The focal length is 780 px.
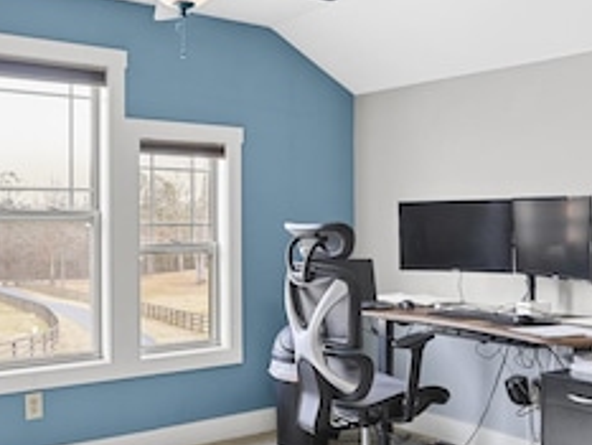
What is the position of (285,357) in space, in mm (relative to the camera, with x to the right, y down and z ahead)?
(-52, 644, 3730)

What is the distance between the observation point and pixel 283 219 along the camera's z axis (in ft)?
16.8

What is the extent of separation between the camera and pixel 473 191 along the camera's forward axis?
15.7ft

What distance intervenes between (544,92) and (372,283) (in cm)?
163

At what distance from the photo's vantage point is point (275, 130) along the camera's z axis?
511 cm

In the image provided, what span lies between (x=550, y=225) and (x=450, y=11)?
1.27m

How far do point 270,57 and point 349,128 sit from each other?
82 cm

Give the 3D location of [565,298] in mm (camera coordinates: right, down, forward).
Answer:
(1447, 412, 4254)

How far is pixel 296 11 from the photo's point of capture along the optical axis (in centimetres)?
475

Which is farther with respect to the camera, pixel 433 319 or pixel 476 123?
pixel 476 123

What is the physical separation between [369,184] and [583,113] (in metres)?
1.65

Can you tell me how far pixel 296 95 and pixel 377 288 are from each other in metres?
1.43

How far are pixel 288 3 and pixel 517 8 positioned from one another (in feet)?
4.26

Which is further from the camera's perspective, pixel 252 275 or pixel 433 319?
pixel 252 275

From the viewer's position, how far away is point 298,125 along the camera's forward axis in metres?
5.24

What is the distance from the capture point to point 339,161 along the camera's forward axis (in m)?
5.49

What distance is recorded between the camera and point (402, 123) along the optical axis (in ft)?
17.1

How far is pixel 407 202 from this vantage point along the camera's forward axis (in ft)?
16.2

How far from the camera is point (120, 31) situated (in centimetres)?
442

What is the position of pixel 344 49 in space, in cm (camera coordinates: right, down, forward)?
(30, -111, 506)
